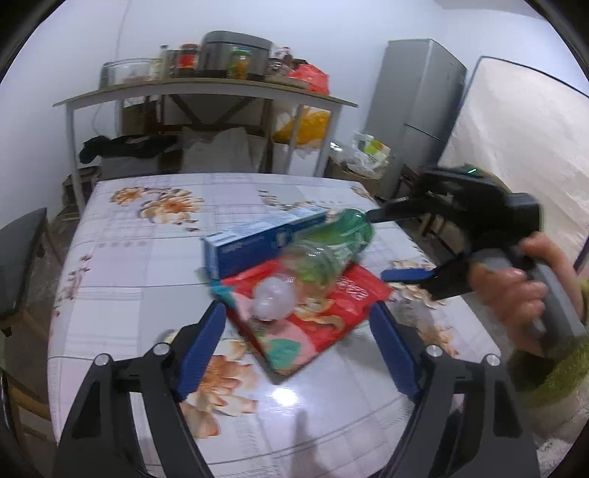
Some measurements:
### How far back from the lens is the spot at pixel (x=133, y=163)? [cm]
76.2 centimetres.

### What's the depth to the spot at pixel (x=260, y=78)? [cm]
62.9 centimetres.

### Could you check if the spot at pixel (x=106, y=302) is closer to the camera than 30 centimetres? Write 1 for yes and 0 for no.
1

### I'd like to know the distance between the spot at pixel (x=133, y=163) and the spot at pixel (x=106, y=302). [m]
0.867 metres.

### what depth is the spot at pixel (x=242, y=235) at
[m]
0.260 metres.

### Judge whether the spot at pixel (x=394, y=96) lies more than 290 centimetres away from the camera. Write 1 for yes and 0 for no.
0

